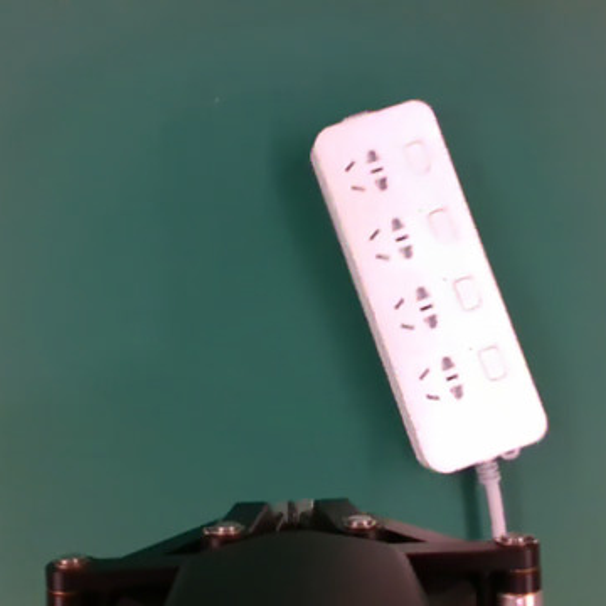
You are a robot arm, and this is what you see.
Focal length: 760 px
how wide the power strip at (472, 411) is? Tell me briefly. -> The breadth of the power strip at (472, 411) is about 76 mm.
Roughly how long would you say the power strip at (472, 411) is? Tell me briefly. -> The estimate for the length of the power strip at (472, 411) is 209 mm.
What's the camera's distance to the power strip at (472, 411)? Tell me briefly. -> The depth of the power strip at (472, 411) is 427 mm.
